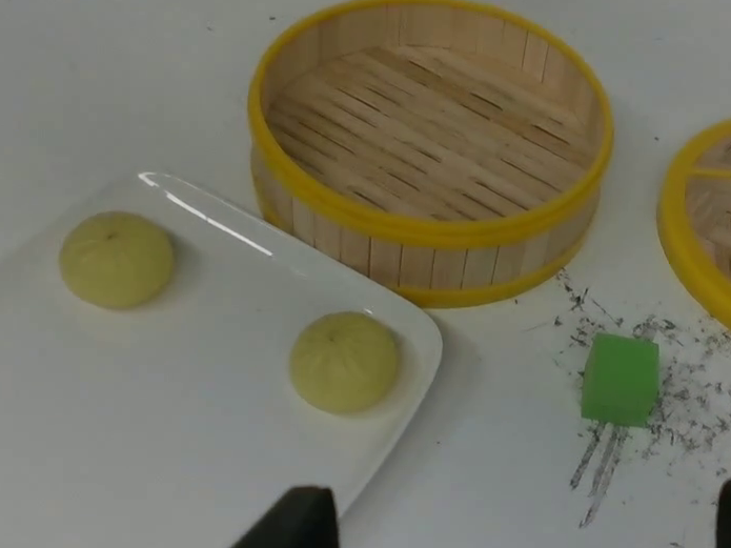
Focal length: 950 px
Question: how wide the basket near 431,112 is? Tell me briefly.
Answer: In reality, the basket near 431,112 is 22.4 cm wide.

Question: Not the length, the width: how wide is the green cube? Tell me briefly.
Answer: For the green cube, the width is 3.9 cm.

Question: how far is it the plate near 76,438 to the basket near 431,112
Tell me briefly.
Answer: As the crow flies, the plate near 76,438 to the basket near 431,112 is 30.0 cm.

